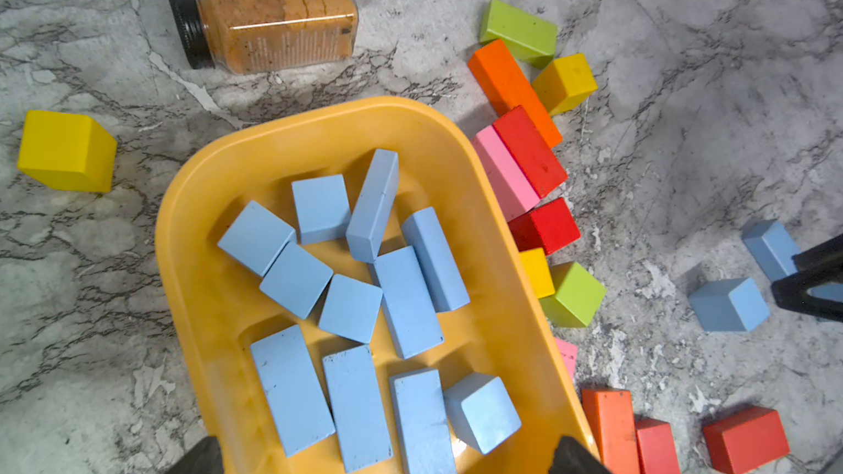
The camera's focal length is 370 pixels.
Always grabbing the leftmost remaining item in view, which of the red block at x=745, y=439 or the blue block at x=287, y=375 gets picked second?
Answer: the red block
Which way should I push the red block at x=745, y=439 to get it farther from the yellow cube at x=67, y=155: right or left, from the camera's view?
Answer: right
If the gripper pulled the yellow cube at x=67, y=155 sideways toward itself, which way would the yellow cube at x=67, y=155 slide, right or left, from the camera's view?
Answer: right
If this photo were flipped top-to-bottom, on which side of centre would the blue block at x=287, y=375 be: right or left?
Answer: left
